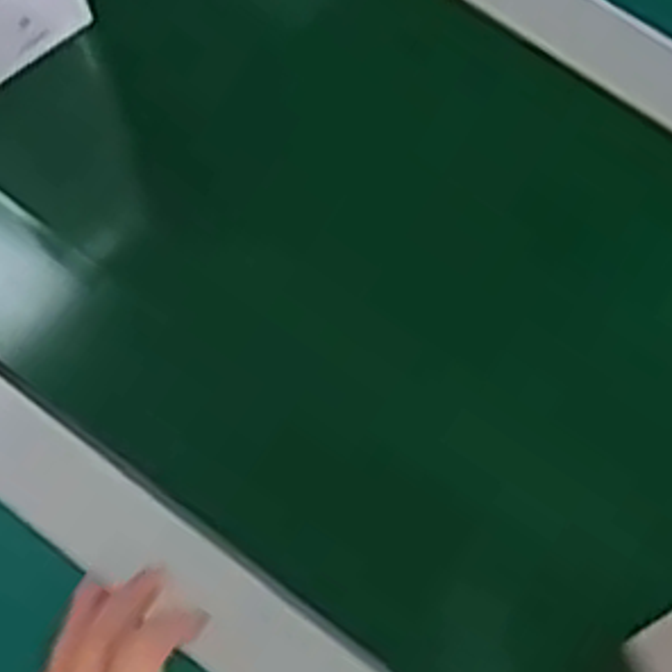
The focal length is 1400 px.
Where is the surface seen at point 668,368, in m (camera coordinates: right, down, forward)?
(0.300, 0.029, 1.245)

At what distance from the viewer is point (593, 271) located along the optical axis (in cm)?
125.5

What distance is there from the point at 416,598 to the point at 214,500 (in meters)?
0.21

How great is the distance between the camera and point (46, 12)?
2.350ft

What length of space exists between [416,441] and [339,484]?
82 millimetres

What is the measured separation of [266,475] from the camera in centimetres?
129.0

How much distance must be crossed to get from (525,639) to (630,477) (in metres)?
0.18

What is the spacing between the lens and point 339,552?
1.31 metres

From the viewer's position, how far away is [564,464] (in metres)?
1.28

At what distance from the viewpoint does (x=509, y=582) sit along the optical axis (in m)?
1.29

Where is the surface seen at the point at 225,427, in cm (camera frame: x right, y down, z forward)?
(-9.9, 8.4, 128.0)

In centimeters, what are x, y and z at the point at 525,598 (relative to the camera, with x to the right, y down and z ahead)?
(17.6, 24.4, 128.3)

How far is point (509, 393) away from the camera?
128.8 cm

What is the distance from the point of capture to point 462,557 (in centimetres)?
128.7

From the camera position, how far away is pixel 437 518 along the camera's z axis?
4.277 feet
